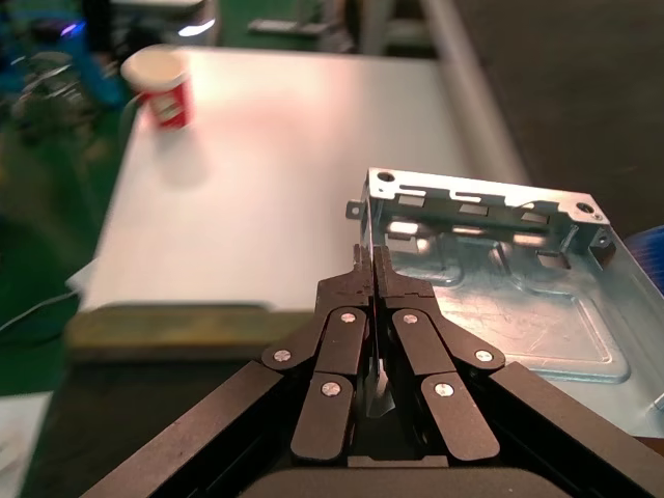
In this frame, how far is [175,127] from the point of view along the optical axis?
75.0 centimetres

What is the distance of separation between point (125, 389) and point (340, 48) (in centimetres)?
126.0

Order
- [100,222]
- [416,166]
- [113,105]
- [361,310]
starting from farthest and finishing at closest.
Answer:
1. [113,105]
2. [100,222]
3. [416,166]
4. [361,310]

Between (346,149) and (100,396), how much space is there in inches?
19.35

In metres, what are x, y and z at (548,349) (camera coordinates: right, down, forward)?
(0.084, 0.039, 0.172)

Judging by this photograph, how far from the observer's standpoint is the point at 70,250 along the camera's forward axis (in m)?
1.613

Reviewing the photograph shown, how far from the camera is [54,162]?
184.4 cm

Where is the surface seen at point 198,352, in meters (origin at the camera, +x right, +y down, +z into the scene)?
(-0.140, 0.109, 0.478)

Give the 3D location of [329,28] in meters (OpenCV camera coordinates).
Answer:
(-0.008, -0.701, 1.441)

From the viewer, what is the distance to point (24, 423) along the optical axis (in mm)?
1084

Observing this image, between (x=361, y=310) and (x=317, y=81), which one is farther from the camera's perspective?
(x=317, y=81)

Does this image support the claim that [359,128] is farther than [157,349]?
Yes

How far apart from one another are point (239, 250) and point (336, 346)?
1.741 ft

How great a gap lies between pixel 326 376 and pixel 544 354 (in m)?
0.115

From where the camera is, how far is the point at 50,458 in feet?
1.411

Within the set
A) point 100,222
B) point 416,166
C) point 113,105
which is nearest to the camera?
point 416,166

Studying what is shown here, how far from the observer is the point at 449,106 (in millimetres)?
810

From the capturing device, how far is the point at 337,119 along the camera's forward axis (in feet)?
2.562

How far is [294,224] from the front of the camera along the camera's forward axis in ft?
2.124

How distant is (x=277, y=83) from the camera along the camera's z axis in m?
0.833

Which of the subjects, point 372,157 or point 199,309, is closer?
point 199,309

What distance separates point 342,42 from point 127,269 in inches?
43.59

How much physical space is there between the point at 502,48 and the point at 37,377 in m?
1.489
